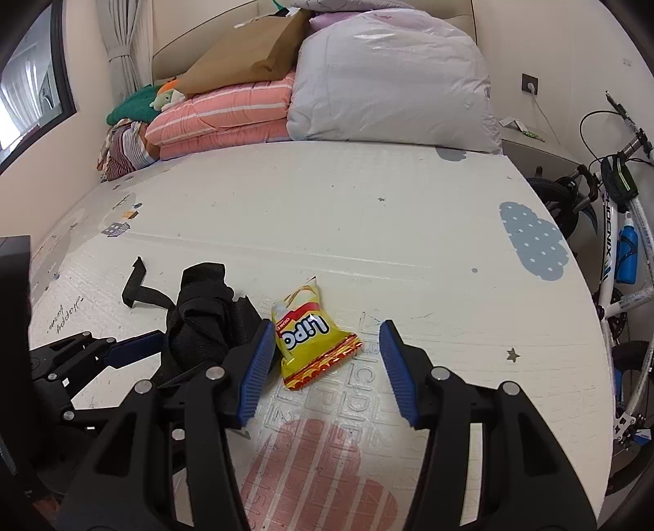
Distance of the white play mat at (368, 229) from the lens? (in metres) No need to be exact.
Answer:
0.30 meters
Work out which of the spot at (180, 242) and the spot at (120, 224) is closer to the camera.
Answer:
the spot at (180, 242)
What depth does the camera see the spot at (189, 314) at? (in metres) No need to be exact.
Answer:
0.16 meters
Which is nearer to us in this shot, the spot at (492, 349) or the spot at (281, 254)?
Answer:
the spot at (492, 349)
What's the camera's distance to the spot at (292, 329)? (in metres) No need to be exact.
Answer:
0.19 meters
Guess how far the spot at (225, 141) is from the lens. (in metres) No need to be exact.
Answer:
0.63 meters
